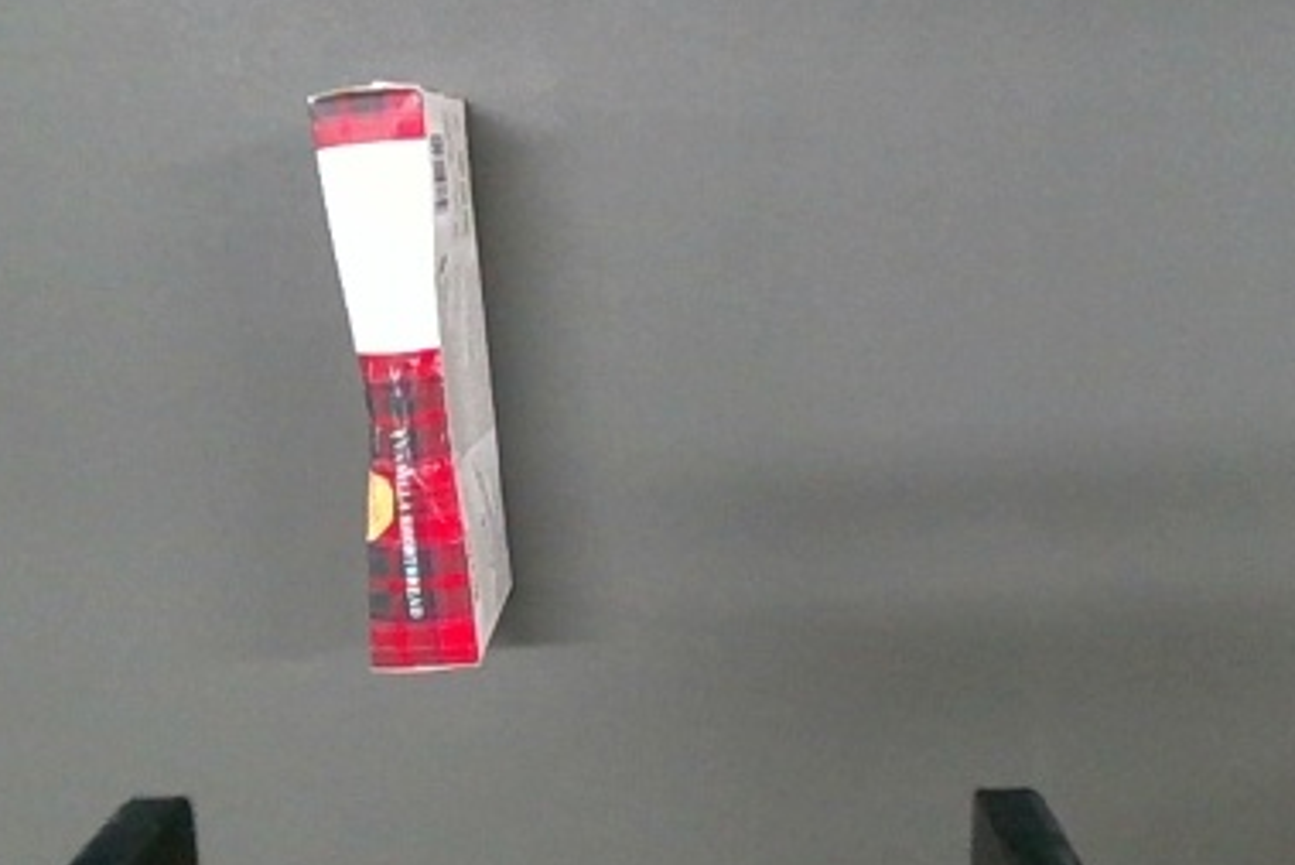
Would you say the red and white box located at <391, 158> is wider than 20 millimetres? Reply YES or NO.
YES.
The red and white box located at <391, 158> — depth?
About 434 millimetres.
